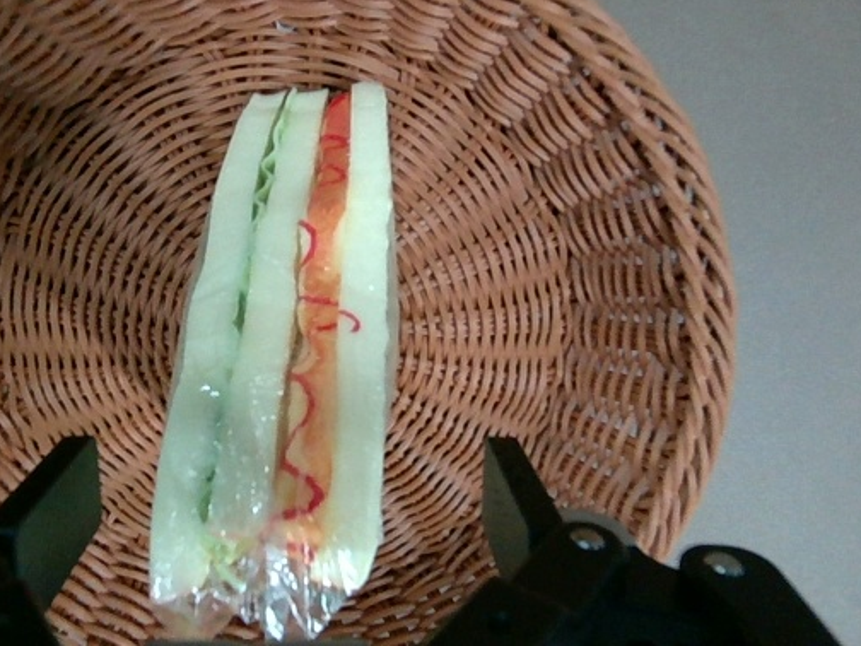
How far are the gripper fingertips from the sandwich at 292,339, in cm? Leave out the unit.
3.1
